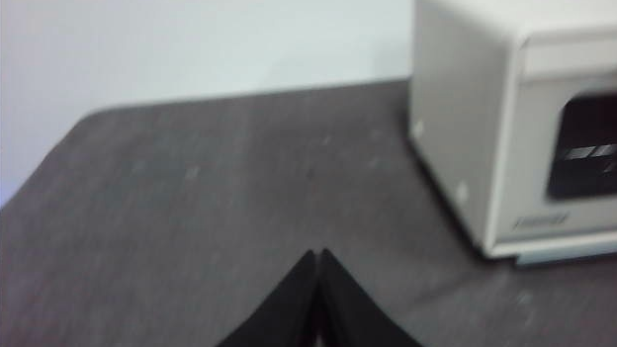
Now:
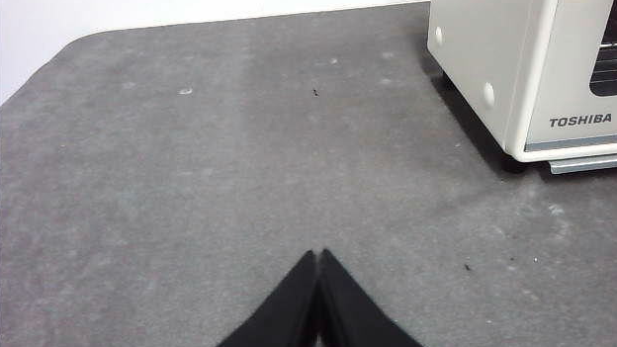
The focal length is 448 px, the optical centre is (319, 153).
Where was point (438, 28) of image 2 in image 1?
[419, 122]
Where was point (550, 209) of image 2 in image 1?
[518, 298]
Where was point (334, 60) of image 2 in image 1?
[327, 140]
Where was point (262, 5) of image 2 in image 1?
[260, 82]
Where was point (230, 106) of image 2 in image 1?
[233, 188]
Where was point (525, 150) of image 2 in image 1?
[495, 244]
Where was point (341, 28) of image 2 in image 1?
[333, 105]
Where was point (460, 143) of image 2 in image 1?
[441, 229]
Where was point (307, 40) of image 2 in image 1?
[301, 117]
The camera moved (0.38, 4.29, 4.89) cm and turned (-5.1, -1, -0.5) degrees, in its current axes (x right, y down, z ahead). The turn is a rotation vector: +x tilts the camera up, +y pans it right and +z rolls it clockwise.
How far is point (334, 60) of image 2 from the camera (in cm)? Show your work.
In image 1: (327, 140)
Lens distortion: small
Corrected for the turn = (327, 140) rotated by (5.1, 1, 0.5) degrees = (335, 100)
Parallax in y = 100 − 60 = 40 px
Pixels from centre = 100 − 153 = -53 px
Depth = (focal length × move down − pixels from centre × move ahead) / parallax = (448 × 4.29 − (-53) × 4.89) / 40 = (1921.92 − (-259.17)) / 40 = 2181.09 / 40 = 54.5 cm
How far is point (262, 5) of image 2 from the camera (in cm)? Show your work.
In image 1: (260, 82)
Lens distortion: small
Corrected for the turn = (260, 82) rotated by (5.1, 1, 0.5) degrees = (268, 40)
Parallax in y = 40 − 5 = 35 px
Pixels from centre = 40 − 153 = -113 px
Depth = (focal length × move down − pixels from centre × move ahead) / parallax = (448 × 4.29 − (-113) × 4.89) / 35 = (1921.92 − (-552.57)) / 35 = 2474.49 / 35 = 70.7 cm
